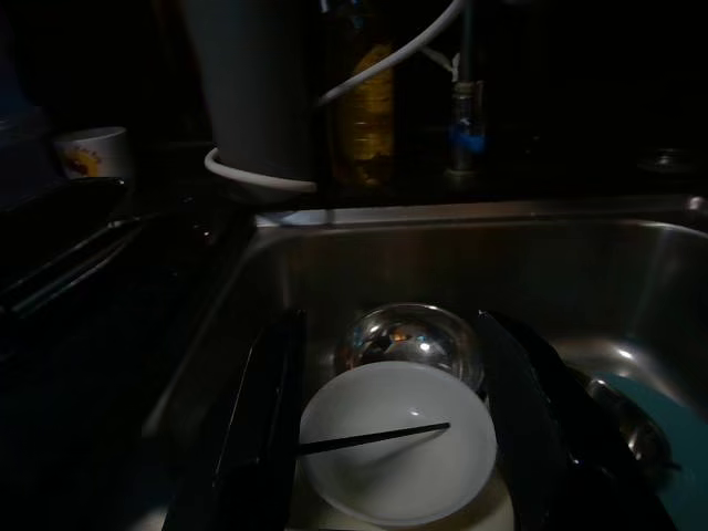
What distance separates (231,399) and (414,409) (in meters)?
0.380

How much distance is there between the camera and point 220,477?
6.2cm

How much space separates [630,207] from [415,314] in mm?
266

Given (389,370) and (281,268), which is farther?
(281,268)

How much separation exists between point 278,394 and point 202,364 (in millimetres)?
307

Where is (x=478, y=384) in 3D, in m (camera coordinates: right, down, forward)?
(0.127, 0.133, 0.460)

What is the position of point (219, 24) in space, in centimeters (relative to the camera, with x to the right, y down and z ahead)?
(-12.9, -22.0, 43.1)

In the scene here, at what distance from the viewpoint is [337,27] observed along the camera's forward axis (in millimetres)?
493

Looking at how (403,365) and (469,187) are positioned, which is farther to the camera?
(469,187)

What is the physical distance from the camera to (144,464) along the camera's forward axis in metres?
0.261

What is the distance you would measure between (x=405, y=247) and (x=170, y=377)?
30.0 cm

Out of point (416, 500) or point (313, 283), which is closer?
point (416, 500)

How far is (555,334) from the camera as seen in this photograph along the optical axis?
543mm

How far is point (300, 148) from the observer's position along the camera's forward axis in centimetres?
51.1

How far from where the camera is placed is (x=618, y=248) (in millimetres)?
487

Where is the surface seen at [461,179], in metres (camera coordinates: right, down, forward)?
(0.128, -0.090, 0.538)

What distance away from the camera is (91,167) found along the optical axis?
1.787 feet

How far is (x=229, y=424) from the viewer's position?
0.069 metres

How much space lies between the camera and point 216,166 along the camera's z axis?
0.494m

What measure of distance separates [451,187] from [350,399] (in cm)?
27.3

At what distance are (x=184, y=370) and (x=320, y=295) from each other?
23.2cm
